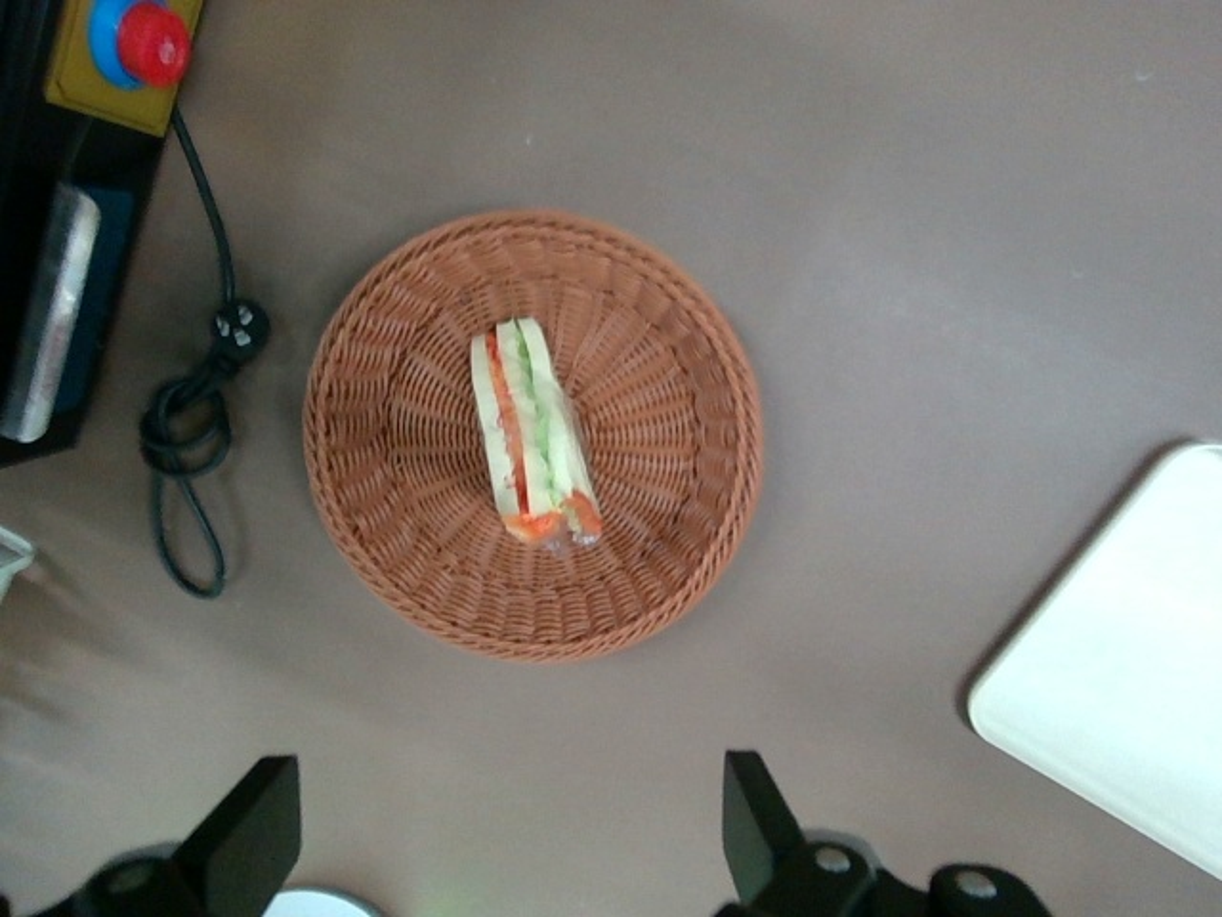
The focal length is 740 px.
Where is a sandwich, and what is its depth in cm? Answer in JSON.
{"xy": [531, 432], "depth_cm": 44.3}
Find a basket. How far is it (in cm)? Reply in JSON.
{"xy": [382, 556], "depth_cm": 50.1}
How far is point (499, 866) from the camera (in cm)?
60.3
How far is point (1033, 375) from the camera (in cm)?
50.5
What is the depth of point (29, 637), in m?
0.58
